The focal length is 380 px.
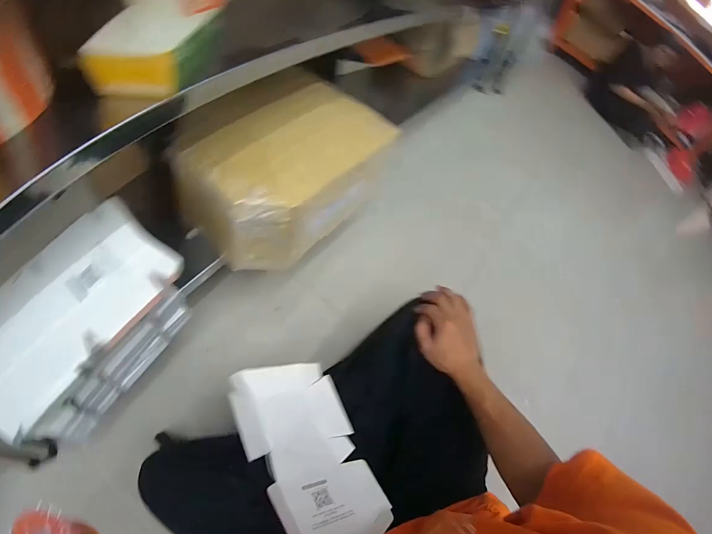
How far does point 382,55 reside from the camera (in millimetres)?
965

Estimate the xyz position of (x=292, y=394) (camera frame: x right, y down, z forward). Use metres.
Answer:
(-0.097, 0.199, 0.555)

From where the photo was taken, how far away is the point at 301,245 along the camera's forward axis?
0.652 metres

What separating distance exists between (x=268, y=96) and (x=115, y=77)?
14.41 inches

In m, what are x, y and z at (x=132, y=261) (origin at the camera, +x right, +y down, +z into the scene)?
(-0.273, -0.005, 0.400)

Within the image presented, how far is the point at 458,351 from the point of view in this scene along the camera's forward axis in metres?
0.520

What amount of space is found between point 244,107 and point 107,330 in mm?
421

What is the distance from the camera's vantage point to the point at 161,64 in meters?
0.282

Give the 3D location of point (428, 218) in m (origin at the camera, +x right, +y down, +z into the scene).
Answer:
(0.197, -0.131, 0.992)

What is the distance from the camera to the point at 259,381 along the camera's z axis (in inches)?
21.56

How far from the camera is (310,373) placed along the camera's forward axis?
0.593 meters

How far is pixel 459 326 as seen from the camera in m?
0.540

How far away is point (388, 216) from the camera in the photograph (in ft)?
3.026

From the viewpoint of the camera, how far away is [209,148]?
51.0 centimetres

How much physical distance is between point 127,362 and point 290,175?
37.5 centimetres
